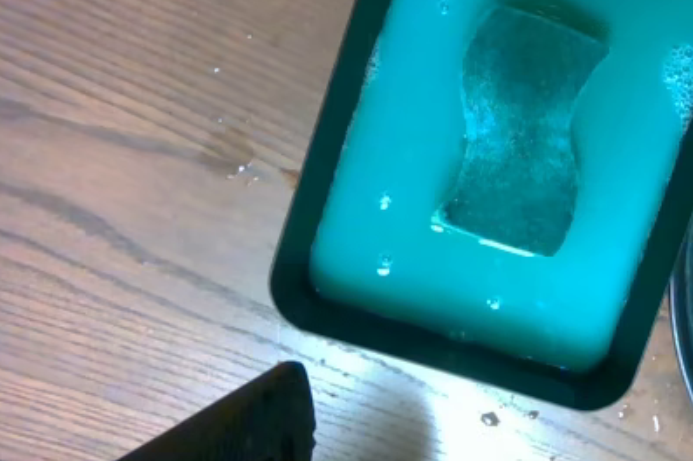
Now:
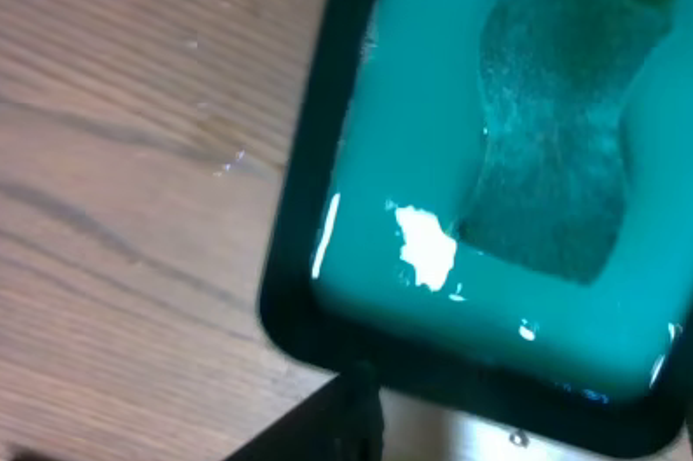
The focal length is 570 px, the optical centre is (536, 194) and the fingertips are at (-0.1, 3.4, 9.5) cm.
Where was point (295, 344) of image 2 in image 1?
[300, 317]
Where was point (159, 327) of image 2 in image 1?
[158, 324]
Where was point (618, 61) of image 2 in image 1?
[569, 77]
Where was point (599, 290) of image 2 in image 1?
[560, 260]
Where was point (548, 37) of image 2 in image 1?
[517, 57]
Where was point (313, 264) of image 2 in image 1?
[315, 252]
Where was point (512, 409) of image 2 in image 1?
[488, 372]
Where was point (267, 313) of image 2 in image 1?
[277, 294]
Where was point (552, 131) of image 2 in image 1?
[521, 128]
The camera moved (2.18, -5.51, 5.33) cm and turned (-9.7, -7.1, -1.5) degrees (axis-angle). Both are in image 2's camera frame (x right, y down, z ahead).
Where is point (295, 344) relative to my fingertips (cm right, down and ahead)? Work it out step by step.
Match in image 1: (300, 317)
Lens distortion: small
Corrected for the turn = (300, 317) rotated by (9.7, 7.1, 1.5) degrees = (381, 211)
Shift in y = 211 − 344 = -133 px
Pixels from centre = 211 − 194 = 17 px
Depth = (focal length × move down − pixels from centre × move ahead) / shift = (570 × (-5.51) − 17 × 5.33) / (-133) = (-3140.7 − 90.61) / (-133) = -3231.31 / (-133) = 24.3 cm
Right of the camera = (x − centre x) × depth / focal length = (295 − 536) × 24.3 / 570 = -10.3 cm
Down from the camera = (y − centre y) × depth / focal length = (344 − 194) × 24.3 / 570 = 6.4 cm
From the fingertips = (right, down, depth) − fingertips = (-10.3, 6.4, 24.3) − (-0.1, 3.4, 9.5) = (-10.2, 3.0, 14.8) cm
Would closing now pinch that exact spot? no
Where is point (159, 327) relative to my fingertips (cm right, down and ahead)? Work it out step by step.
Match in image 1: (158, 324)
Lens distortion: small
Corrected for the turn = (158, 324) rotated by (9.7, 7.1, 1.5) degrees = (257, 212)
Shift in y = 212 − 327 = -115 px
Pixels from centre = 212 − 194 = 18 px
Depth = (focal length × move down − pixels from centre × move ahead) / shift = (570 × (-5.51) − 18 × 5.33) / (-115) = (-3140.7 − 95.94) / (-115) = -3236.64 / (-115) = 28.1 cm
Right of the camera ≈ -18.8 cm
Down from the camera ≈ 6.7 cm
From the fingertips = (right, down, depth) − fingertips = (-18.8, 6.7, 28.1) − (-0.1, 3.4, 9.5) = (-18.7, 3.3, 18.6) cm
Would closing now pinch that exact spot? no
